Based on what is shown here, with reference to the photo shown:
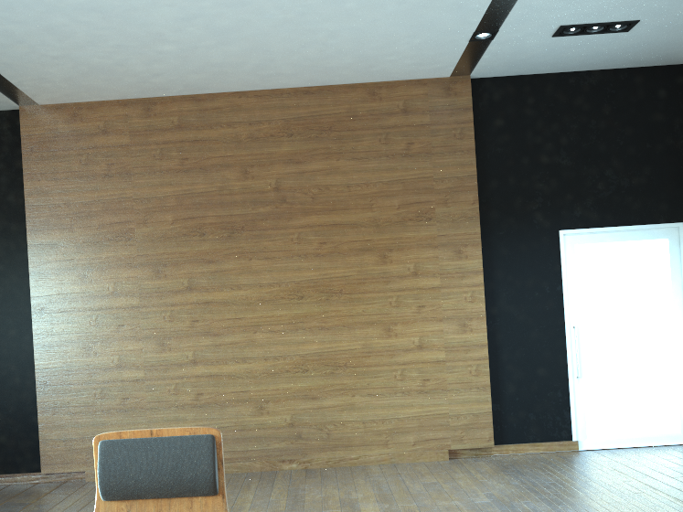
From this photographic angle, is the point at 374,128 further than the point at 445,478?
Yes

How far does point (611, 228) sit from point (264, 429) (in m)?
3.91

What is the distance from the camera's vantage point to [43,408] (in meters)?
7.70

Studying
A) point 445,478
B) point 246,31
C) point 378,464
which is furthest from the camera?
point 378,464

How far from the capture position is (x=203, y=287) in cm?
785

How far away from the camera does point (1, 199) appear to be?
7.95m

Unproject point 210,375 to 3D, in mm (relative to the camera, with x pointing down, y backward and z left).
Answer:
(1161, -7780, 1274)

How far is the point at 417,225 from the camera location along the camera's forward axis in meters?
7.97

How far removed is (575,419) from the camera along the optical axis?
796 cm

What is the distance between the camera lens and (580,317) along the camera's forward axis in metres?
8.08

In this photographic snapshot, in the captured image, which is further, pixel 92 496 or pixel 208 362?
pixel 208 362

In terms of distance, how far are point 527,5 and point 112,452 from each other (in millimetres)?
5169

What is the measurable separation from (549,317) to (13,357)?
531 centimetres

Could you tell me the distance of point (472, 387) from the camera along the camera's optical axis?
7.86 meters

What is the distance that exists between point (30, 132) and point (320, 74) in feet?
9.51

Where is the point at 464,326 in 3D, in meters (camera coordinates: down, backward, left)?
(0.69, -7.90, -1.19)

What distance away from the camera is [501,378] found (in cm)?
797

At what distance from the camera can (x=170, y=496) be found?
7.78 ft

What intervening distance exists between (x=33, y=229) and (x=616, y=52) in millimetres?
5761

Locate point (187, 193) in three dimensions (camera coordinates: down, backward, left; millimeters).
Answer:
(-611, -7922, 1503)

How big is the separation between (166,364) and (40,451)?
151 centimetres

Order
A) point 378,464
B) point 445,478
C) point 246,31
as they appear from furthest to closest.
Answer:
point 378,464, point 445,478, point 246,31
